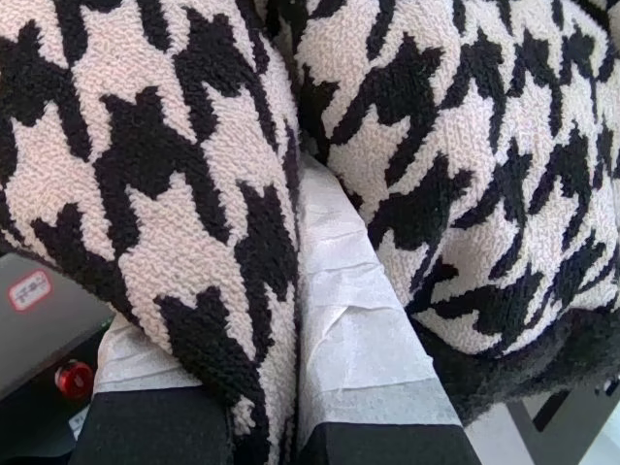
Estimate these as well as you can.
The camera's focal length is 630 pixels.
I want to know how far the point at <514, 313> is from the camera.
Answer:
4.8 inches
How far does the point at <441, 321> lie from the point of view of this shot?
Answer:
4.8 inches
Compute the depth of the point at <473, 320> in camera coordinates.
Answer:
4.8 inches
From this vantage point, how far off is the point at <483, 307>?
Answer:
4.7 inches
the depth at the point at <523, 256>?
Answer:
4.7 inches
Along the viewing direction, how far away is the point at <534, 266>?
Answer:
4.8 inches
